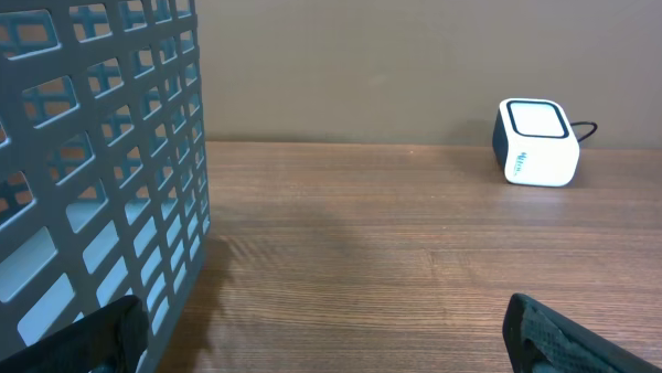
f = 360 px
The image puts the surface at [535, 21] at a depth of 534 millimeters.
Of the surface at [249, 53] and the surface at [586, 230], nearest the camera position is the surface at [586, 230].
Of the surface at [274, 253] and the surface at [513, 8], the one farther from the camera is the surface at [513, 8].
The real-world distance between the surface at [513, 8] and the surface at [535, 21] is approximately 40 millimeters.
